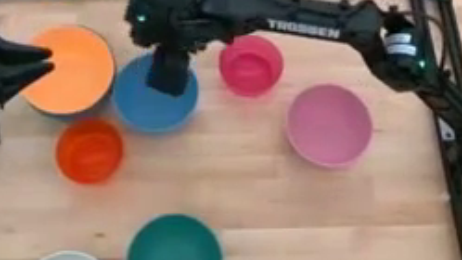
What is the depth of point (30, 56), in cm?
71.9
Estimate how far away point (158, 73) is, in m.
0.907
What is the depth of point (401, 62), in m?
0.758
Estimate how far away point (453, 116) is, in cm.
86.6
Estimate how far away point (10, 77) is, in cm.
67.7
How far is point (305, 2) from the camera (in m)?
0.754
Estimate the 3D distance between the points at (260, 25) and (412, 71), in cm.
20.2
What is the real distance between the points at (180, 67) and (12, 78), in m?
0.314
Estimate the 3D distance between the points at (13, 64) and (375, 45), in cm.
44.8
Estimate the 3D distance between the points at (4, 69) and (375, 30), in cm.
44.8
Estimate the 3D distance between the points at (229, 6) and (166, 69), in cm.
19.7
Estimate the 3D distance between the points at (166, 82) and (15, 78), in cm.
27.3
